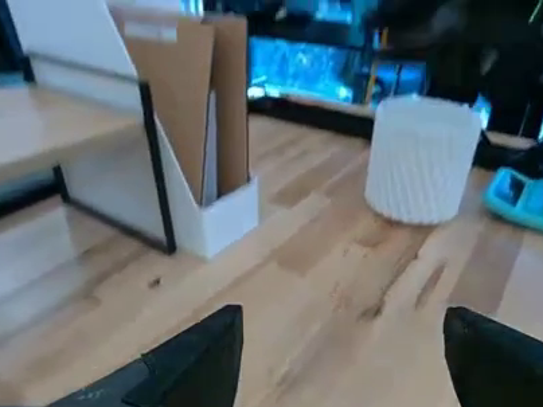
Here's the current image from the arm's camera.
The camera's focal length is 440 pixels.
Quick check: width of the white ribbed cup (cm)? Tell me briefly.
It's about 11.6 cm across.

